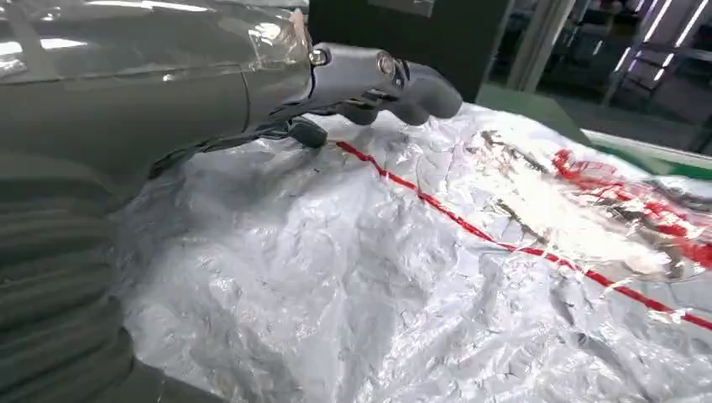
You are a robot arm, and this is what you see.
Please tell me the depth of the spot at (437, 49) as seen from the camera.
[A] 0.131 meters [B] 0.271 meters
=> B
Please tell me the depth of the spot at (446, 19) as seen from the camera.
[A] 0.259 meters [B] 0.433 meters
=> A
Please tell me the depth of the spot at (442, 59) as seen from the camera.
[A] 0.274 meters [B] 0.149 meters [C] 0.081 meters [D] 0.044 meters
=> A
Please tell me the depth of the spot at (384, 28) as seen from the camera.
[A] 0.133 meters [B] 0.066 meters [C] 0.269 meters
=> C
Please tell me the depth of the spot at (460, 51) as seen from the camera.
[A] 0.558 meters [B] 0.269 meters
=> B
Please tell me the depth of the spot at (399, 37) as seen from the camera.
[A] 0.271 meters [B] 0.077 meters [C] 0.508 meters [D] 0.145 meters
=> A
